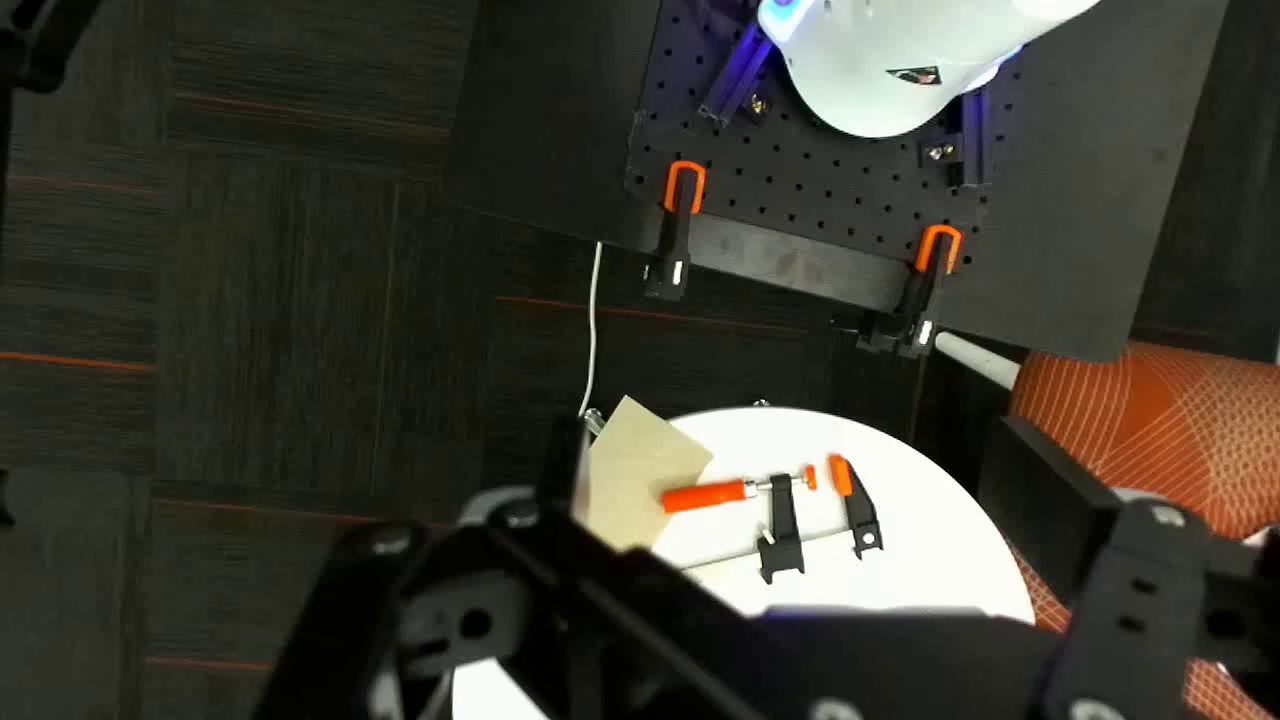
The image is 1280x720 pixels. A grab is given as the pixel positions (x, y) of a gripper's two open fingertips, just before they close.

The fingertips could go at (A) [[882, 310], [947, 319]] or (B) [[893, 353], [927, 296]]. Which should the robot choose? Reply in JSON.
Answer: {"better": "A", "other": "finger_hits_object"}

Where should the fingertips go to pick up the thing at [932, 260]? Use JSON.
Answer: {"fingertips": [[880, 295], [947, 305]]}

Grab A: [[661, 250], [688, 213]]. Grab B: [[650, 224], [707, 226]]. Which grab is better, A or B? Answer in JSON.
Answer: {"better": "B", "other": "too_narrow"}

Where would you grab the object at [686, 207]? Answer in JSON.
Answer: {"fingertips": [[652, 228], [697, 235]]}

